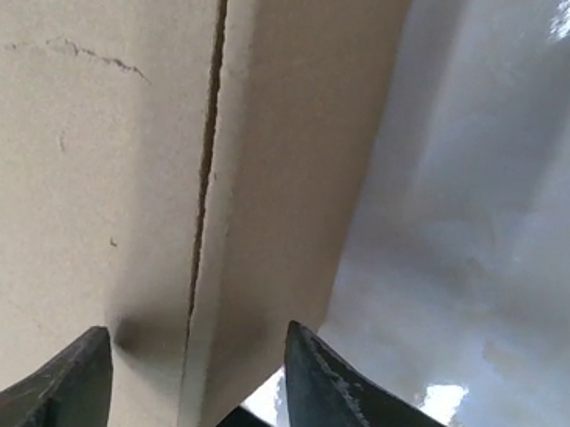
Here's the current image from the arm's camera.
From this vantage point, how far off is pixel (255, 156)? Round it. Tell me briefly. Pixel (255, 156) is at a depth of 11 cm.
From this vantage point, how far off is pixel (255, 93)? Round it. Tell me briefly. Pixel (255, 93) is at a depth of 10 cm.
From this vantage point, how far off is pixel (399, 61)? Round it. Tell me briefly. Pixel (399, 61) is at a depth of 15 cm.
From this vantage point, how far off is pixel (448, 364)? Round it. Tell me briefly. Pixel (448, 364) is at a depth of 17 cm.
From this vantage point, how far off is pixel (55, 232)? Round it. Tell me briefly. Pixel (55, 232) is at a depth of 14 cm.
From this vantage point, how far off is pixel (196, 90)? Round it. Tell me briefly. Pixel (196, 90) is at a depth of 10 cm.
